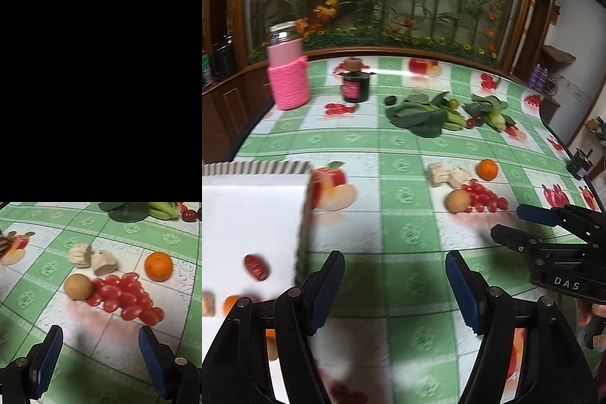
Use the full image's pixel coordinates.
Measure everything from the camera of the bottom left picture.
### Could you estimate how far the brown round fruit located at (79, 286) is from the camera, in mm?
Roughly 156 mm from the viewpoint.

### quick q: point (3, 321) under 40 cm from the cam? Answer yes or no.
yes

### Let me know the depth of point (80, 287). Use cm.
It's roughly 15.6 cm from the lens.

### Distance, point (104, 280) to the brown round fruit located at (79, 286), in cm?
The distance is about 3.5 cm.

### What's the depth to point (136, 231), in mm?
Estimated at 215 mm.

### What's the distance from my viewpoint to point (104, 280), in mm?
Around 181 mm.

